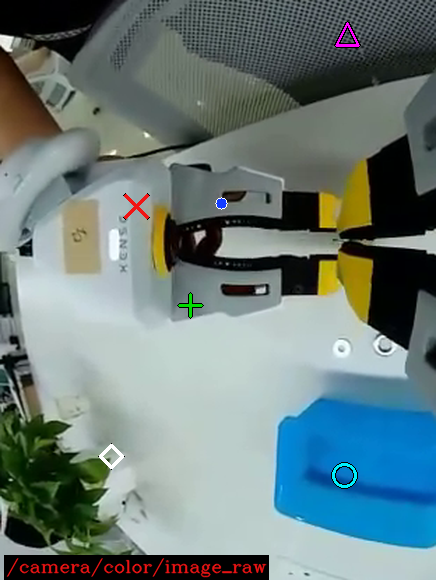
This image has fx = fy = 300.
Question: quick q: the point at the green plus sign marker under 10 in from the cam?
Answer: Yes.

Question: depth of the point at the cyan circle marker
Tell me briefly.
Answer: It's 8.9 in away.

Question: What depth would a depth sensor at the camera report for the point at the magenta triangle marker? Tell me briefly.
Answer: 5.8 in.

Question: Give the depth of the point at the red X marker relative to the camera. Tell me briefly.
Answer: Approximately 3.5 in.

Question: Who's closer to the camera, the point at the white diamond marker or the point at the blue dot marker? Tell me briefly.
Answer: The point at the blue dot marker is closer to the camera.

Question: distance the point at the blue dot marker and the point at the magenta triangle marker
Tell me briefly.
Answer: roughly 7.1 in

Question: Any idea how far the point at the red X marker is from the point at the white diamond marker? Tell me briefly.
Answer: That's roughly 26.0 in.

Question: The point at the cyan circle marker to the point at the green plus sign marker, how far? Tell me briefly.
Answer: About 9.2 in apart.

